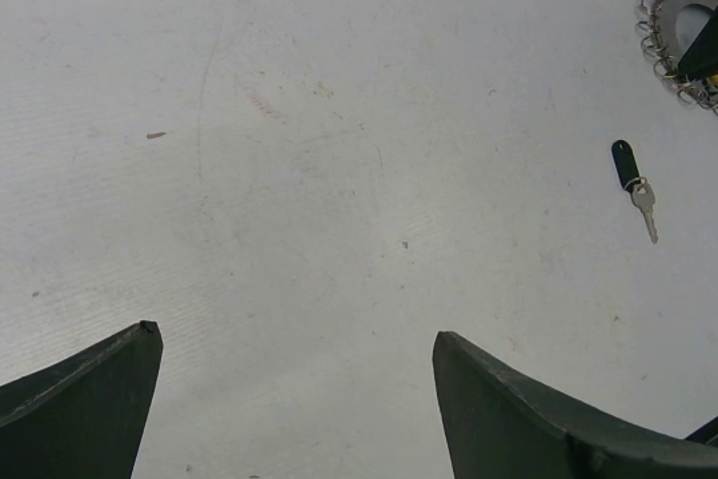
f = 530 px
Distance from the fingertips to the small silver key at (641, 194): 42.6 cm.
